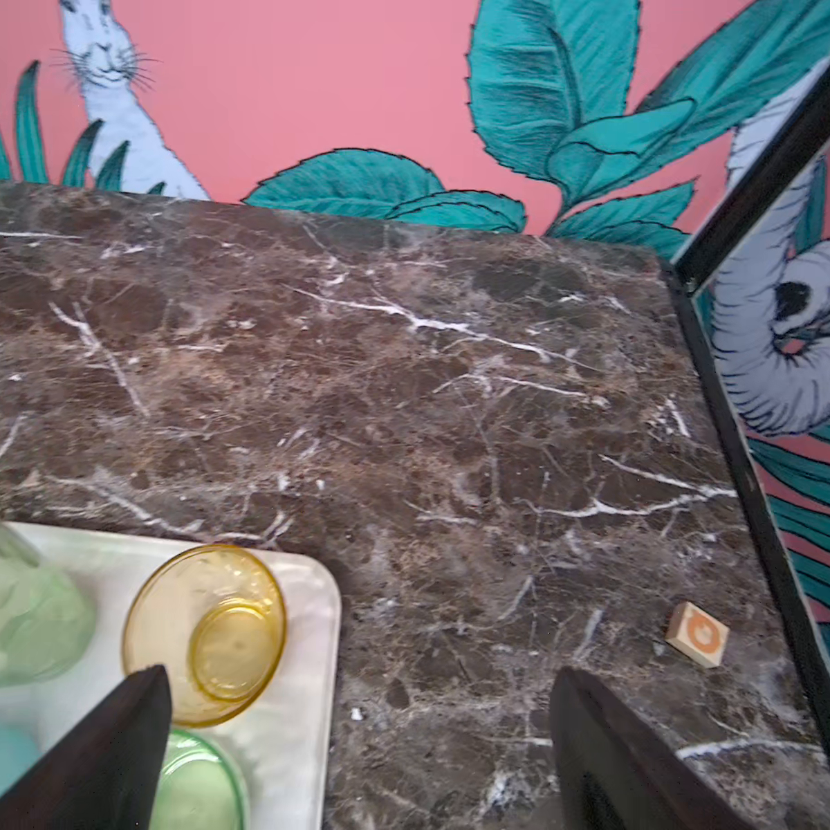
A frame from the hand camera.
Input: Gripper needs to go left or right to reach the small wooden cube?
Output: Right.
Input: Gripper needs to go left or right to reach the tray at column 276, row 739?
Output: Left.
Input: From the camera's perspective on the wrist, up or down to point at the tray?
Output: Down.
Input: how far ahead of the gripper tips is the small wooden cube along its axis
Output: 6.9 inches.
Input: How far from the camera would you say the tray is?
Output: 11.7 inches.
